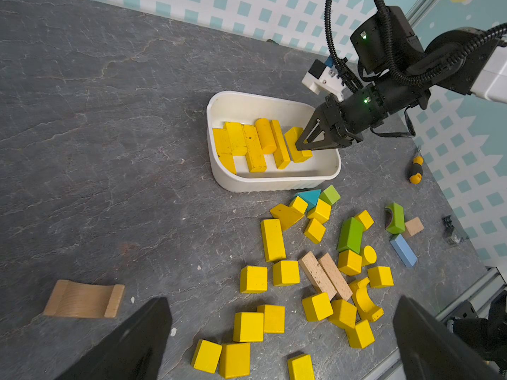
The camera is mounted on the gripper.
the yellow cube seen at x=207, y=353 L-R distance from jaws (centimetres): left 8
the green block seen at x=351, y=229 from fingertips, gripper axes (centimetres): right 13; down 19; forward 29
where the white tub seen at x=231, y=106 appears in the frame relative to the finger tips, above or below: above
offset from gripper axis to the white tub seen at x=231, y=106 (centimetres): left 8; up 1
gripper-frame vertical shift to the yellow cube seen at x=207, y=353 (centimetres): down 19
